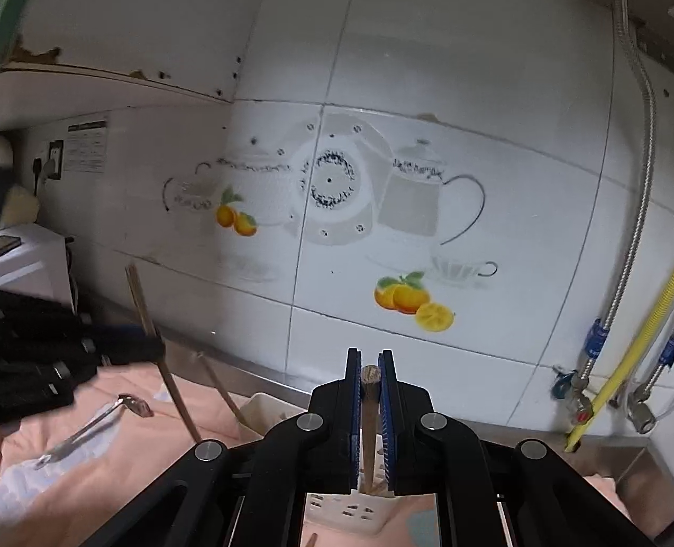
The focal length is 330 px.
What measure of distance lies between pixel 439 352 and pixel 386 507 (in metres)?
0.200

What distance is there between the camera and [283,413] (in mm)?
359

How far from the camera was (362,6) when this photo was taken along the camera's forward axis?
288mm

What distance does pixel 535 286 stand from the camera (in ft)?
1.073

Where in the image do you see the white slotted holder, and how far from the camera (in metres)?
[345, 508], 0.297 metres

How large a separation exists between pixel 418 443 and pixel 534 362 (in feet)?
1.219

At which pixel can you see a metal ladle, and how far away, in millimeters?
(133, 404), 411 millimeters

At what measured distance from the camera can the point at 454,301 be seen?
35.9cm

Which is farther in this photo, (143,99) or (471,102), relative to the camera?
(143,99)

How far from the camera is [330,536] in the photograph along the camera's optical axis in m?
0.309

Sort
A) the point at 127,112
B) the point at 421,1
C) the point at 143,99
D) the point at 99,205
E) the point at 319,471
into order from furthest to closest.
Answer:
the point at 99,205
the point at 127,112
the point at 143,99
the point at 421,1
the point at 319,471

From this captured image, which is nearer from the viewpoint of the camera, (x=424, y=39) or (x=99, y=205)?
(x=424, y=39)

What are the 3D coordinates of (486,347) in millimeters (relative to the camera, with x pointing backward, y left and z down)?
(-364, -183, 92)

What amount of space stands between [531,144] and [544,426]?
39.0 centimetres

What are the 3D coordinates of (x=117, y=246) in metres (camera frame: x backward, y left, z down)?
(-0.486, 0.395, -0.050)

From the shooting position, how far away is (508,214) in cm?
31.5

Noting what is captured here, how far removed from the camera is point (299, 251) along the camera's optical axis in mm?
393

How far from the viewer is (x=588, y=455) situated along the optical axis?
0.336m

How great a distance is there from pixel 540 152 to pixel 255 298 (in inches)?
15.54
